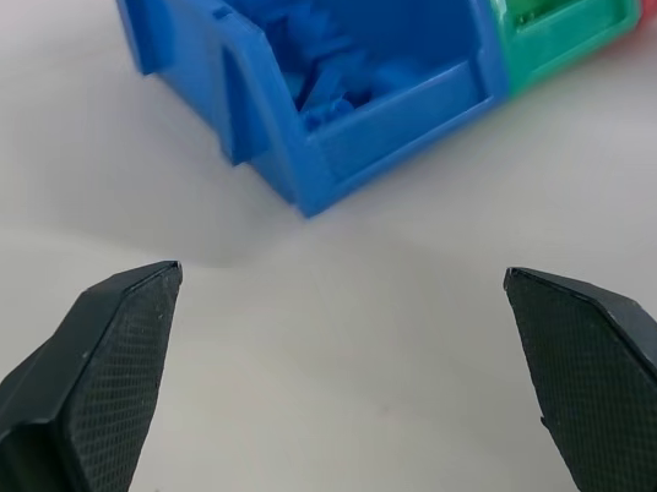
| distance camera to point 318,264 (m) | 0.197 |
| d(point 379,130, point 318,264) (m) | 0.058 |
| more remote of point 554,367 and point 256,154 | point 256,154 |
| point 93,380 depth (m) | 0.061 |
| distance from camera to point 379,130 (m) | 0.183 |
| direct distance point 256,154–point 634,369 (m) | 0.178 |
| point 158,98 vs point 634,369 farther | point 158,98 |
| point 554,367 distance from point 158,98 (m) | 0.258 |
